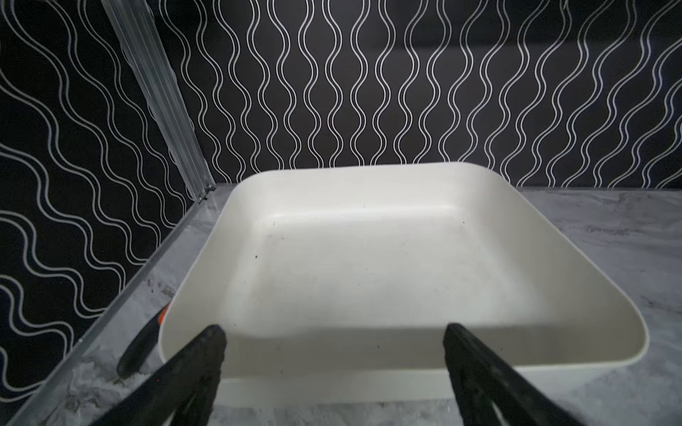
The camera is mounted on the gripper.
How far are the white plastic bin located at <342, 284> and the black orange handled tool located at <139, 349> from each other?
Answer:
About 8.3 in.
